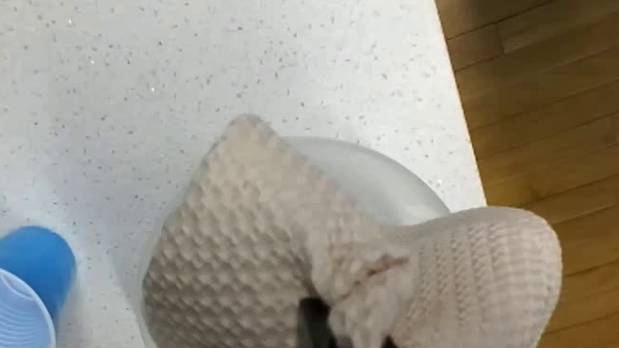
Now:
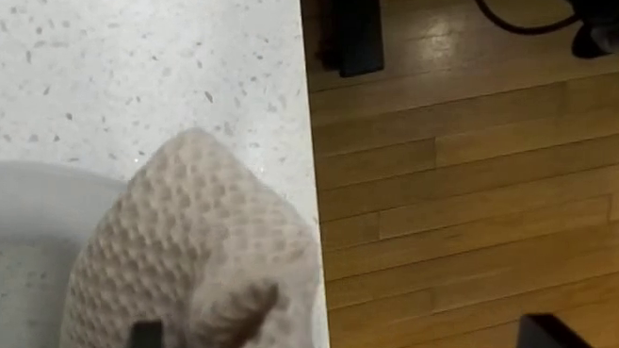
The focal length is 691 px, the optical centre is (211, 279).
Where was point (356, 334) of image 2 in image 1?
[602, 240]
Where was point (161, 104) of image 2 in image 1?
[354, 89]
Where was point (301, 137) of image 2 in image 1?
[447, 91]
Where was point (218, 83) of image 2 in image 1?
[387, 69]
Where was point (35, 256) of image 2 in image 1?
hidden
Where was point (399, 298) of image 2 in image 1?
out of view
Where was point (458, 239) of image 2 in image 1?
out of view
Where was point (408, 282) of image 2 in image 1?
out of view
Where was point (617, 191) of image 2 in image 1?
out of view
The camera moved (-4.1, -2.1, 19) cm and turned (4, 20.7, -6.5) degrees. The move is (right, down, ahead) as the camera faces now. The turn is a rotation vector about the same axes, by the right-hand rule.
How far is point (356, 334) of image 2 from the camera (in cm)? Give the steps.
In image 1: (602, 240)
Lens distortion: small
Corrected for the turn = (602, 240) rotated by (-4, -20.7, 6.5) degrees = (318, 316)
Disparity in x = 318 - 356 = -38 px
Pixels from centre = 318 - 211 = 107 px
Depth = (focal length * move right - pixels from centre * move ahead) / disparity = (691 * (-4.1) - 107 * 19) / (-38) = (-2833.1 - 2033) / (-38) = -4866.1 / (-38) = 128.1 cm
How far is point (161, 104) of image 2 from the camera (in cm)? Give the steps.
In image 1: (354, 89)
Lens distortion: small
Corrected for the turn = (354, 89) rotated by (-4, -20.7, 6.5) degrees = (119, 145)
Disparity in x = 119 - 161 = -42 px
Pixels from centre = 119 - 211 = -92 px
Depth = (focal length * move right - pixels from centre * move ahead) / disparity = (691 * (-4.1) - (-92) * 19) / (-42) = (-2833.1 - (-1748)) / (-42) = -1085.1 / (-42) = 25.8 cm
